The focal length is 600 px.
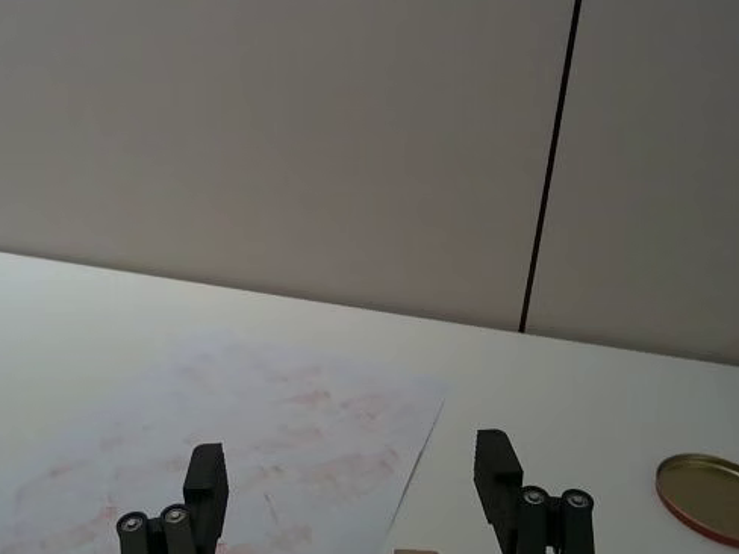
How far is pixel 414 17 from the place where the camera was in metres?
0.426

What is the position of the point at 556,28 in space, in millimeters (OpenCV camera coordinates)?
(124, -166, 410)

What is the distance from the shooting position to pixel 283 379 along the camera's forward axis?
412 millimetres

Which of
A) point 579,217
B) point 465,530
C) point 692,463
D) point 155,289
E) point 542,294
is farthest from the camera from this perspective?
point 155,289

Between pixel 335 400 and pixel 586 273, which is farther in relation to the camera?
pixel 586 273

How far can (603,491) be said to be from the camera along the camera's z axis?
1.091ft

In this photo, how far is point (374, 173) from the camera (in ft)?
1.559

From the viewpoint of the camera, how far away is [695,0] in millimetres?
388

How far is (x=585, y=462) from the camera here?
353mm

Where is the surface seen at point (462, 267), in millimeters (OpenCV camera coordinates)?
(75, -8, 490)

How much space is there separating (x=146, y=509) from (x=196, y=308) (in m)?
0.228

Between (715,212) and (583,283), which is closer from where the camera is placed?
(715,212)

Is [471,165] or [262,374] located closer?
[262,374]

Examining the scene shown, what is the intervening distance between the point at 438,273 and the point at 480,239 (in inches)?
1.76

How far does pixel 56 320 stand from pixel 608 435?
419 millimetres

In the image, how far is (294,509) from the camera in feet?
0.995

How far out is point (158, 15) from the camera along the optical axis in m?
0.463

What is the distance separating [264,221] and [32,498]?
285 mm

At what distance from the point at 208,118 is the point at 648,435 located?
1.311 ft

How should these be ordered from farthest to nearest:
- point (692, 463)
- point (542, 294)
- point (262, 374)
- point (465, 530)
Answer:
point (542, 294)
point (262, 374)
point (692, 463)
point (465, 530)

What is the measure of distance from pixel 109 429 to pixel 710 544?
1.105ft

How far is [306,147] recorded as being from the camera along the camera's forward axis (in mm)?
479

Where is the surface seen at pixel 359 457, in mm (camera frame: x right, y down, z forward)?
(-6, 106, 344)
